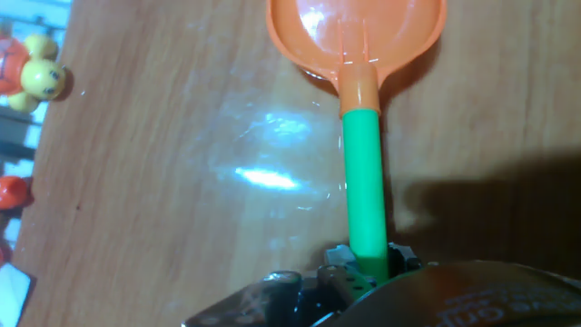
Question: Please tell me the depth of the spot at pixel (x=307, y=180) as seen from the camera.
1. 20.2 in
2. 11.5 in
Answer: 2. 11.5 in

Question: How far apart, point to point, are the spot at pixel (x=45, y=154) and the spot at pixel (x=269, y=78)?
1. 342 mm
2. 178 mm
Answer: 2. 178 mm

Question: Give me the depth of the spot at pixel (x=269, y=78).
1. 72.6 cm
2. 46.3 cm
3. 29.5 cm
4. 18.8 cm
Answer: 3. 29.5 cm

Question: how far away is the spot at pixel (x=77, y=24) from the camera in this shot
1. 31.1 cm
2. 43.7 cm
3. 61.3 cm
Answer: 1. 31.1 cm

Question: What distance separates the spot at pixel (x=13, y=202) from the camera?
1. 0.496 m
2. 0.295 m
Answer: 2. 0.295 m

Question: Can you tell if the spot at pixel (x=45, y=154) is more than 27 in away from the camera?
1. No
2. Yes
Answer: 1. No

